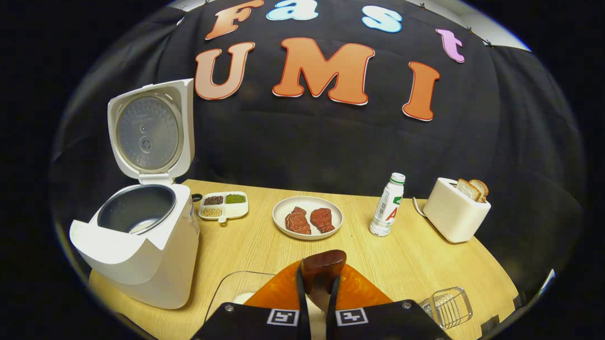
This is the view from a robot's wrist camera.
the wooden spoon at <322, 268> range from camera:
3.9 in.
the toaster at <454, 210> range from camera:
14.9 in.
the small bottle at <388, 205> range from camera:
16.2 in.
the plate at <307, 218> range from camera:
20.4 in.
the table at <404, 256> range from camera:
13.7 in.
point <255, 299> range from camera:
2.9 in.
